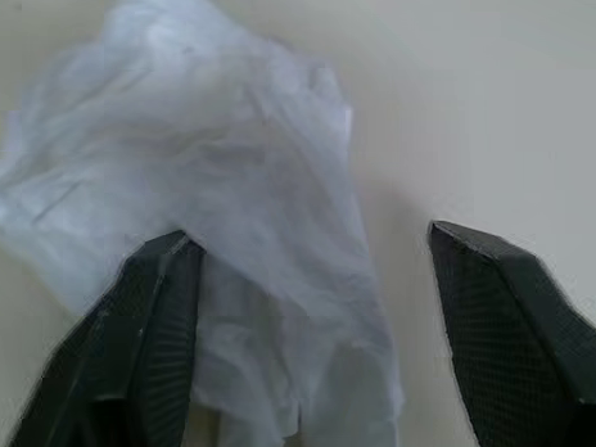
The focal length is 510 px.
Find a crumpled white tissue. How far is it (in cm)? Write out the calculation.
Location: (192, 202)
Edges: (64, 54), (403, 401)
Span in pixels = sqrt((403 - 64)^2 + (401 - 54)^2) = 485 px
Physical span ≈ 9.4 cm
Depth = focal length * physical span / span in pixels = 510 * 9.4 / 485 = 9.9 cm
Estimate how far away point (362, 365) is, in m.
0.087
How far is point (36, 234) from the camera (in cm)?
9.0
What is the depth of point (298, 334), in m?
0.087
